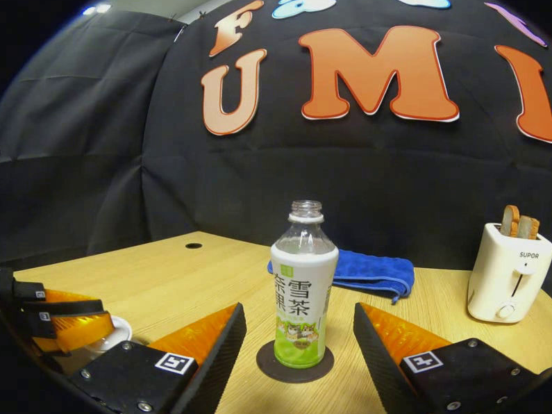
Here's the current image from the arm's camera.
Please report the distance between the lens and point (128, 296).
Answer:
0.31 m from the camera.
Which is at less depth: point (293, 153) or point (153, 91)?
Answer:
It looks like point (293, 153) is nearer.
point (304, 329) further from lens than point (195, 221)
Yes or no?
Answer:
No.
